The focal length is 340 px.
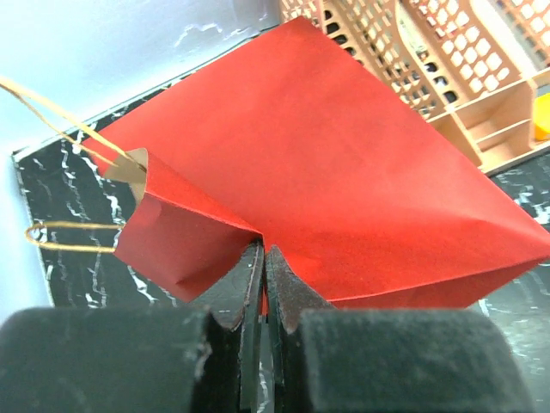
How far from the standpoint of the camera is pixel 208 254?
0.466 feet

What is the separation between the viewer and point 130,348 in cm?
3.1

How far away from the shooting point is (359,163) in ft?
0.796

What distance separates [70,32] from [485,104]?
0.466 meters

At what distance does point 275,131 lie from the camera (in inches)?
10.52

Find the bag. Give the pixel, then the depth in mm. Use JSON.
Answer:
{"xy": [344, 172], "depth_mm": 239}

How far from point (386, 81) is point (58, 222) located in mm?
474

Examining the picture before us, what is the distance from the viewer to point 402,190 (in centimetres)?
22.6

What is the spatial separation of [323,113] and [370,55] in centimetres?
22.8

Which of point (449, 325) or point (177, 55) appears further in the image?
point (177, 55)

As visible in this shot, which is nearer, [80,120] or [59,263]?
[59,263]

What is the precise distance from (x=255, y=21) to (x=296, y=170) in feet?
1.117

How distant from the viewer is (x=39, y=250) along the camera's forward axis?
0.449 metres

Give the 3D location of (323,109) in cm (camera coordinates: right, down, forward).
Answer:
(4.4, -8.0, 27.3)

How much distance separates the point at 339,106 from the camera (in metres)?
0.273

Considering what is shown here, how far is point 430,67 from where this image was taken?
43.6 cm

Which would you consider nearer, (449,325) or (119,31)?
(449,325)

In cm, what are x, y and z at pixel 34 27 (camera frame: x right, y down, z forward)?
(-25.7, -19.8, 36.6)
